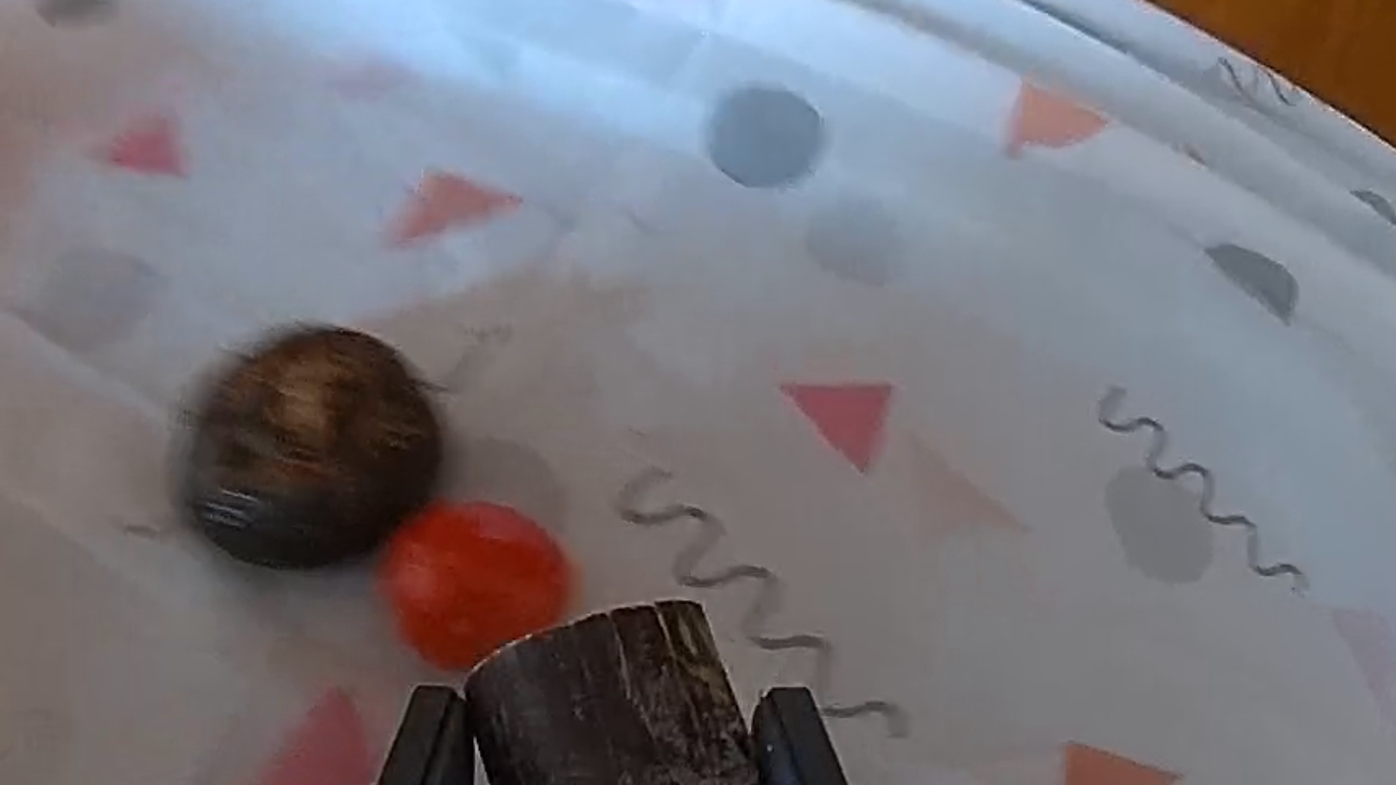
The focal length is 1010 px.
Sorting the image centre and the dark round fruit near (x=307, y=446) by x ascending, which comes first, the object or the centre?
the object
Sweeping sideways from the photo's centre, which direction gets you to the edge without ever passing the dark round fruit near (x=307, y=446), left or right?
right
